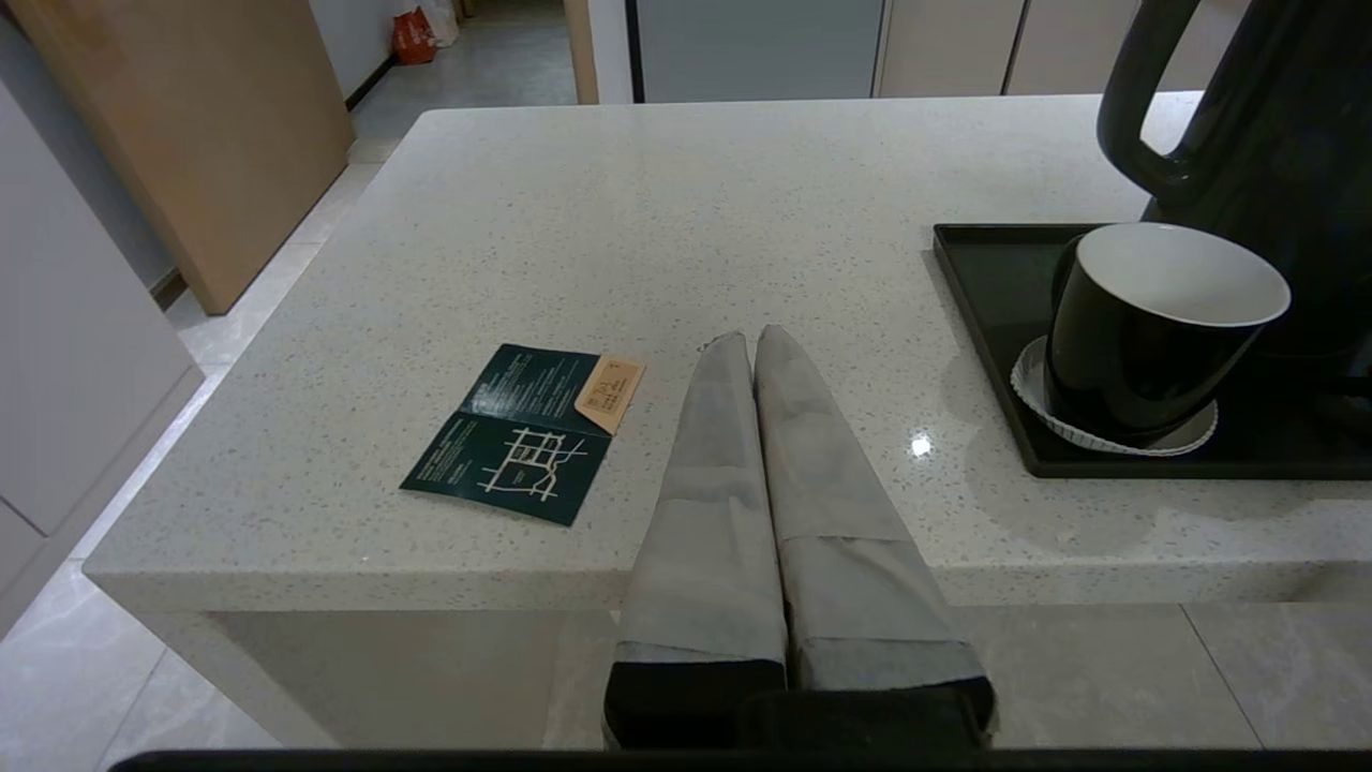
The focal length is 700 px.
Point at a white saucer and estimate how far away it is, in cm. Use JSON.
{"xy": [1181, 435], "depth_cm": 36.3}
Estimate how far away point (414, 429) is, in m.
0.396
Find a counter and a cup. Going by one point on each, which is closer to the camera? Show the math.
Counter: at (697, 194), depth ≈ 60.4 cm
Cup: at (1152, 323), depth ≈ 30.7 cm
Comparison: 30.7 < 60.4
Closer: cup
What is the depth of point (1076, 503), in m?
0.354
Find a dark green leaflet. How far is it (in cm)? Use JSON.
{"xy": [520, 435], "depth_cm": 39.1}
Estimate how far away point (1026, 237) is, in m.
0.530
